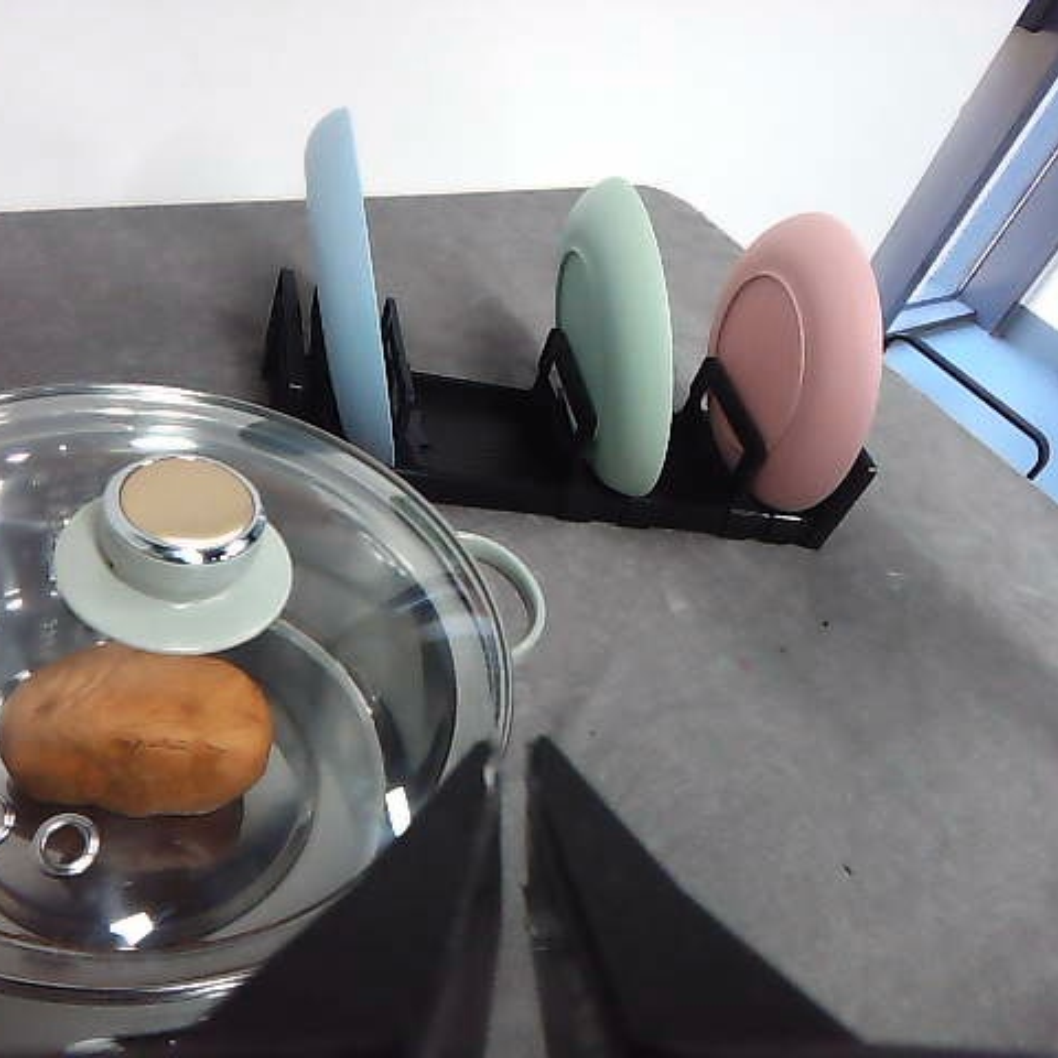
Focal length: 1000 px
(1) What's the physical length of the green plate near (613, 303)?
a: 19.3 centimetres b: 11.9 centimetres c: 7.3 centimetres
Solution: a: 19.3 centimetres
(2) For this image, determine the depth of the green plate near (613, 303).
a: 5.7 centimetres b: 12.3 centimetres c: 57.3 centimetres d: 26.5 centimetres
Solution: c: 57.3 centimetres
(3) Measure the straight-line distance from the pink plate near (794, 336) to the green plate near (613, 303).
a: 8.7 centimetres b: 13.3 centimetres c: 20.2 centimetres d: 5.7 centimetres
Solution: b: 13.3 centimetres
